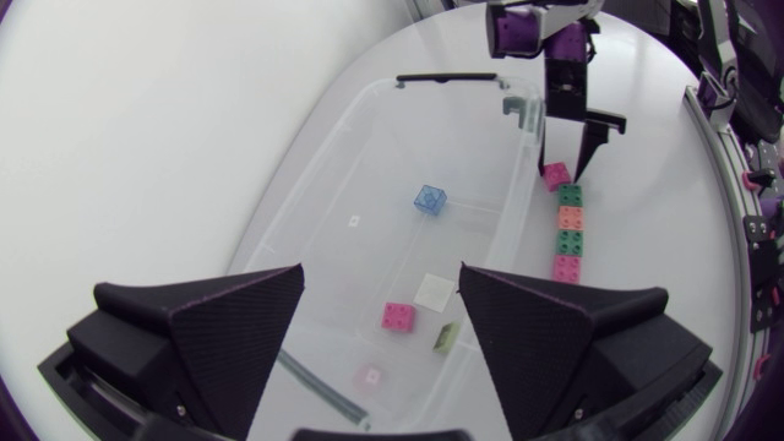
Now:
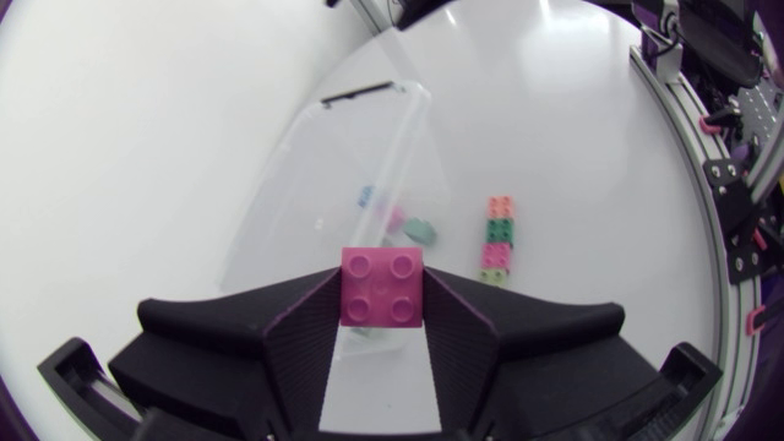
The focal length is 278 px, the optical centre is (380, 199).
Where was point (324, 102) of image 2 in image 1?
[399, 80]
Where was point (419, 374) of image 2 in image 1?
[478, 393]
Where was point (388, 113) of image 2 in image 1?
[477, 104]
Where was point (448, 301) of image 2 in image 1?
on the gripper
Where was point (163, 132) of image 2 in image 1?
[179, 96]
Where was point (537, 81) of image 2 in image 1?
[595, 94]
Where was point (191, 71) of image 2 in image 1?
[217, 31]
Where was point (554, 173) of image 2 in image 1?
[617, 191]
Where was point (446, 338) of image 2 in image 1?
on the gripper
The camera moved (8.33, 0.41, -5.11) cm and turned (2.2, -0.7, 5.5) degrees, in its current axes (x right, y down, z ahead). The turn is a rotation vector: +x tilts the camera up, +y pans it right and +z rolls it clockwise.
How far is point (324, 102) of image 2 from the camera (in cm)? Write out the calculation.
In image 1: (399, 80)
Lens distortion: too large to triangulate
Estimated depth ≈ 33.8 cm
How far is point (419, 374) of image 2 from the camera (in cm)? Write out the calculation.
In image 1: (478, 393)
Lens distortion: too large to triangulate
Estimated depth ≈ 27.6 cm
